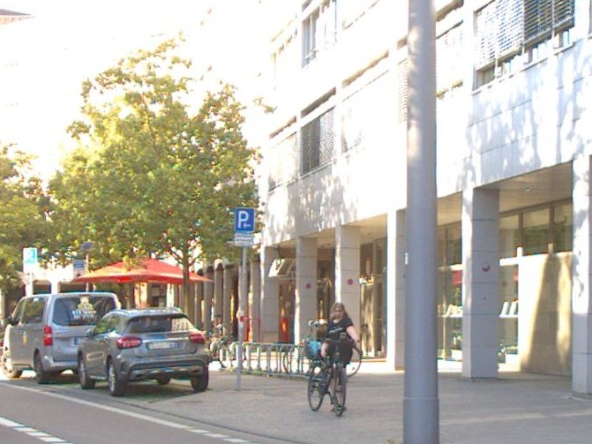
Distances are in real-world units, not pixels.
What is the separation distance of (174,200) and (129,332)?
1580cm

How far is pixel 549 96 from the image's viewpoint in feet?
78.8

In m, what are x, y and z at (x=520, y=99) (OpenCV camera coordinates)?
(4.07, -2.11, 25.79)

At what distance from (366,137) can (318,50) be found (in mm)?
6731

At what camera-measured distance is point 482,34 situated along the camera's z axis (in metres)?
28.4

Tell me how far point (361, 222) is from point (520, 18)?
69.7 feet

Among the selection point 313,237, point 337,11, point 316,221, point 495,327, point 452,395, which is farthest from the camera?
point 313,237

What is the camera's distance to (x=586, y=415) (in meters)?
17.2

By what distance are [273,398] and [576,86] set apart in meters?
7.04

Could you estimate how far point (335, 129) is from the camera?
40371mm

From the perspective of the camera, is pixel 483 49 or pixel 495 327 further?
pixel 495 327

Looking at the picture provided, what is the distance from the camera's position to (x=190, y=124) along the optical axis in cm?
4391

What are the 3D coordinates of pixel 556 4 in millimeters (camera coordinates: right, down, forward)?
(4407, -3485, 24147)

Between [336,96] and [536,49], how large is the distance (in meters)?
15.8

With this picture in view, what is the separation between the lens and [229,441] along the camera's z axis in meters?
14.4

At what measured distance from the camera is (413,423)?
55.7ft

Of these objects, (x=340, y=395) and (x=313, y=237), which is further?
(x=313, y=237)

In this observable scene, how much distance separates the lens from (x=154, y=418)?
1715 cm

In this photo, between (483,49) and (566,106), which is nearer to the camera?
(566,106)

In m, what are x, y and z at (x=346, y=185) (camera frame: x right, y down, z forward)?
(1.38, -0.93, 39.28)

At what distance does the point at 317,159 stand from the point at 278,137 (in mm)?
7803

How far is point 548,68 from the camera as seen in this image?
24265 millimetres

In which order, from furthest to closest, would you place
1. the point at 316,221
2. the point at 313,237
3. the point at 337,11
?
the point at 313,237, the point at 316,221, the point at 337,11
